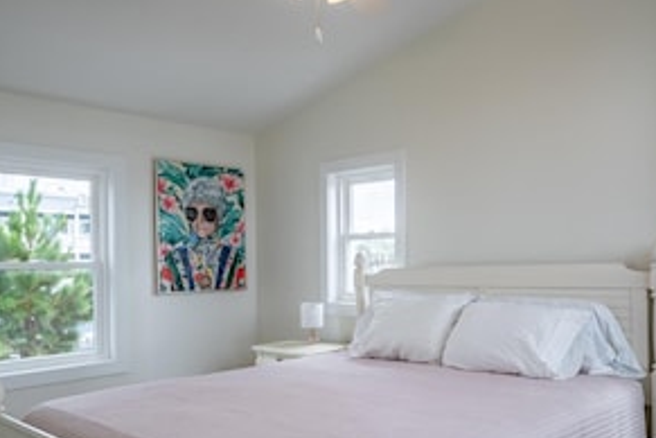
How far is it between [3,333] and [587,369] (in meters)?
3.29

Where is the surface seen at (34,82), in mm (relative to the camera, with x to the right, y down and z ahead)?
(-1575, -738, 3827)

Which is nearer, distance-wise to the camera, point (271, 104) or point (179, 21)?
point (179, 21)

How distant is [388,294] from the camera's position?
3730mm

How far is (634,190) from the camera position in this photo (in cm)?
275

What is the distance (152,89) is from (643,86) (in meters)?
2.84

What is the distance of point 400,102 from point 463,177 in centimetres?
72

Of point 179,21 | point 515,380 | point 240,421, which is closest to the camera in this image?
point 240,421

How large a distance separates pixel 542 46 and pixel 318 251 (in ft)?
6.90

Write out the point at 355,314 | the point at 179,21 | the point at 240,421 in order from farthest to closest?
the point at 355,314 → the point at 179,21 → the point at 240,421

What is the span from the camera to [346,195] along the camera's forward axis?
14.6ft

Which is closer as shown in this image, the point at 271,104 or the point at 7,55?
the point at 7,55

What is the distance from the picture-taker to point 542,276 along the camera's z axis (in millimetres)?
2976

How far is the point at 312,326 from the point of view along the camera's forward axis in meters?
4.25

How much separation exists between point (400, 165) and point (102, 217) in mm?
1958

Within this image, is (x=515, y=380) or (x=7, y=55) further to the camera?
(x=7, y=55)

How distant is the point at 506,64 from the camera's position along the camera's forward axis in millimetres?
3346

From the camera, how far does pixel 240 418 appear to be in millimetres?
2029

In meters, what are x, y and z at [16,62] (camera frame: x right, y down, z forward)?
(-1.56, -0.80, 3.60)

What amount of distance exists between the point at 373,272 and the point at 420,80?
1.27m

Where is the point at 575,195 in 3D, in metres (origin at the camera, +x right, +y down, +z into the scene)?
(1.27, -0.12, 2.98)

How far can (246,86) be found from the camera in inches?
166

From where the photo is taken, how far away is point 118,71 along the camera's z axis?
12.5 feet
